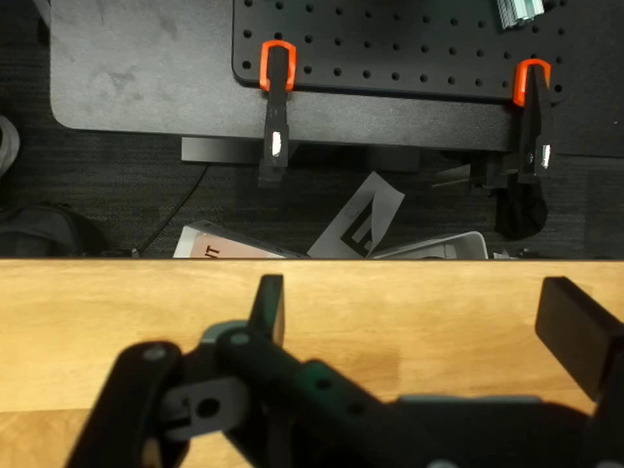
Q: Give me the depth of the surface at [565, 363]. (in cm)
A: ~14.1 cm
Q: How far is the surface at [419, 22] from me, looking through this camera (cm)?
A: ~48.9 cm
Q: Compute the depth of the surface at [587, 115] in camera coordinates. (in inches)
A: ~20.7 in
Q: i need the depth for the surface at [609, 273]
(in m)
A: ~0.529 m
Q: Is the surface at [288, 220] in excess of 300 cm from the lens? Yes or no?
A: no
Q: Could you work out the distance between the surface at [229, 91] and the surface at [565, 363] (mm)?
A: ~415 mm
